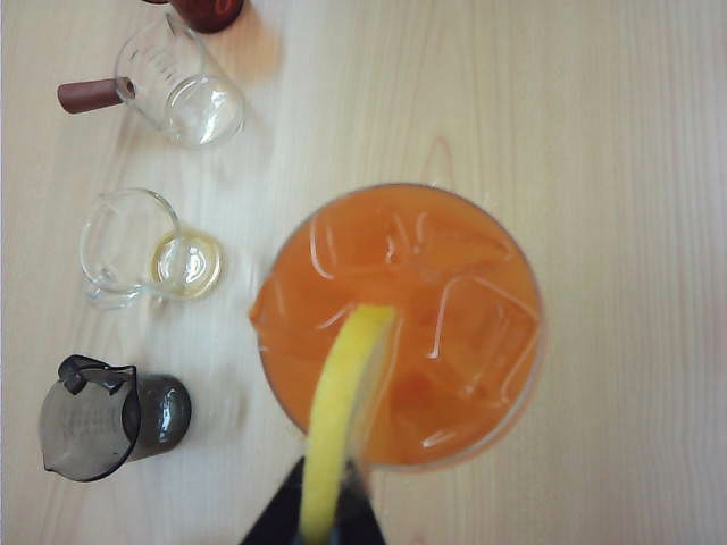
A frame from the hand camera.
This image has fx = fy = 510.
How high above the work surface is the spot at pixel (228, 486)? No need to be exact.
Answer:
Approximately 0.00 m.
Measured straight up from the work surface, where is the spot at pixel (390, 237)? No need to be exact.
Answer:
Approximately 0.20 m.
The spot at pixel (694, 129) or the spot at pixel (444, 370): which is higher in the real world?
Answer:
The spot at pixel (444, 370).
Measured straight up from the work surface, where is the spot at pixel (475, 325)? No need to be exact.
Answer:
Approximately 0.20 m.
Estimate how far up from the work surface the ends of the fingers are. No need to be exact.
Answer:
Approximately 0.22 m.
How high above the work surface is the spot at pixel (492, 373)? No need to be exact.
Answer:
Approximately 0.20 m.
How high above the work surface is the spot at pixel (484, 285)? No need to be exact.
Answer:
Approximately 0.20 m.
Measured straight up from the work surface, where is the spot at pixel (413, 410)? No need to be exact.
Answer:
Approximately 0.20 m.
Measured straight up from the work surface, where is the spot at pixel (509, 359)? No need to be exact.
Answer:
Approximately 0.20 m.
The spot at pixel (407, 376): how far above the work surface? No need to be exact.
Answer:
Approximately 0.20 m.
